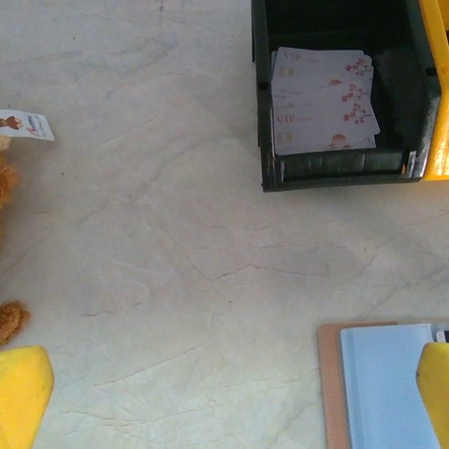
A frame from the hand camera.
To point right at the black bin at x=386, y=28, I need to shift 12.5 centimeters right and 8.7 centimeters up.
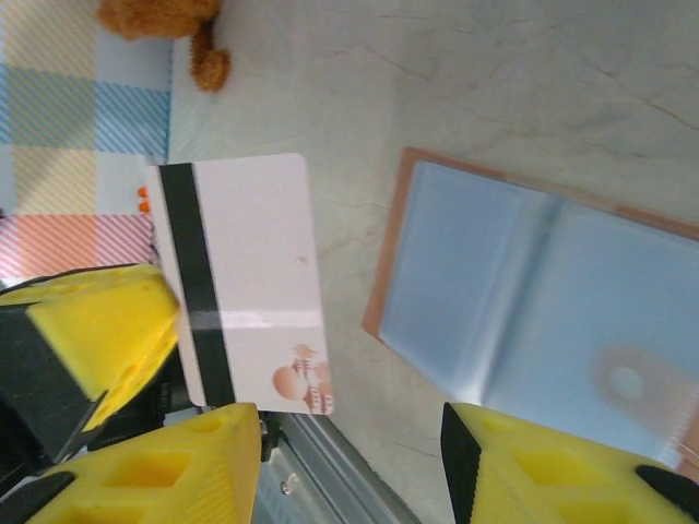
To point right at the white credit card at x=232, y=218, I need to shift 3.6 centimeters left and 2.7 centimeters up.
